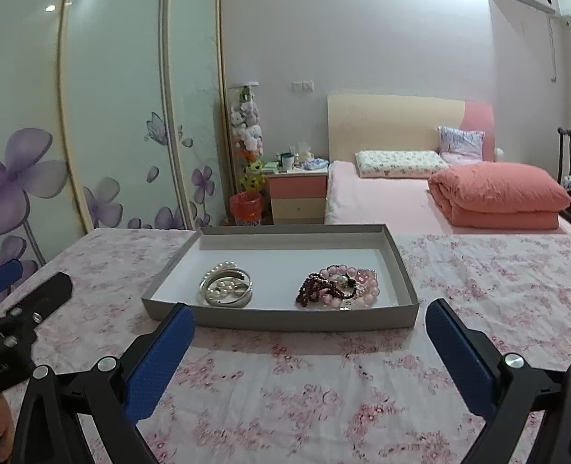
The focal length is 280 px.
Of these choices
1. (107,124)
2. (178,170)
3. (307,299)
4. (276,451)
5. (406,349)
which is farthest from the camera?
(178,170)

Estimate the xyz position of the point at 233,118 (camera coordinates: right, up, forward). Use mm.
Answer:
(-429, 903, 2075)

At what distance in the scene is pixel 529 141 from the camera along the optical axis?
5.846 ft

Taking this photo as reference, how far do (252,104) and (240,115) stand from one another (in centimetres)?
13.2

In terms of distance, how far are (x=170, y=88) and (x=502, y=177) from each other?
1.851 m

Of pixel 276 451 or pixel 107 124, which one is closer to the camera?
pixel 276 451

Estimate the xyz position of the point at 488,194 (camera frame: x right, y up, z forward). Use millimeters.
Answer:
(876, 160, 971)

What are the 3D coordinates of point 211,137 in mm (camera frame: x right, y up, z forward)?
(-595, 738, 2061)

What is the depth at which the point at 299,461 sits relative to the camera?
0.159 metres

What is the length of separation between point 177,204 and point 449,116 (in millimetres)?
2171

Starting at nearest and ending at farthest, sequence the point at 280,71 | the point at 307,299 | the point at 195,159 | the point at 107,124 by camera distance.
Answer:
the point at 307,299 < the point at 107,124 < the point at 195,159 < the point at 280,71

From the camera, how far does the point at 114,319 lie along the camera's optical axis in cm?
32.0

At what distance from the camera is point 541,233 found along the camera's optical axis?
923 mm

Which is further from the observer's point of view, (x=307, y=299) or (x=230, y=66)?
(x=230, y=66)

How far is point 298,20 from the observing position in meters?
1.814

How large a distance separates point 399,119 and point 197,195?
65.39 inches

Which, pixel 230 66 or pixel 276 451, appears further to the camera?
pixel 230 66

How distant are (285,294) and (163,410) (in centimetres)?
21.1

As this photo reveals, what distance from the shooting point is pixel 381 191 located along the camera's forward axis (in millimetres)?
1554

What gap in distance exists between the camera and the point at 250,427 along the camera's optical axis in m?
0.191

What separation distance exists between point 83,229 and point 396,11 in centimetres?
257.3

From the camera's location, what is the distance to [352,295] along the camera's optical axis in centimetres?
32.5

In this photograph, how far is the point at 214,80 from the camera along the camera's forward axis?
6.545 ft
